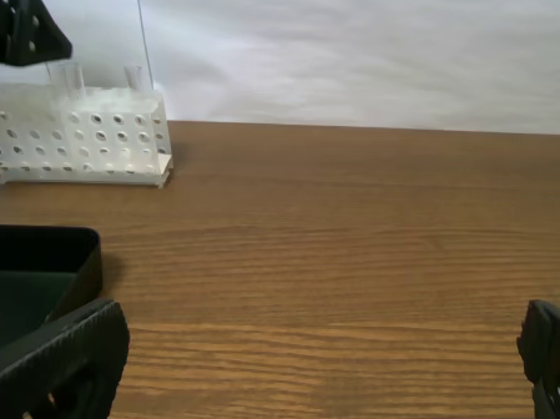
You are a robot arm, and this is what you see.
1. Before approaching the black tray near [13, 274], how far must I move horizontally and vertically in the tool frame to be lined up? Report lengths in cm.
left 25.7 centimeters, down 13.8 centimeters
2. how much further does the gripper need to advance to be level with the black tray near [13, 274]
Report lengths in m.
0.184 meters
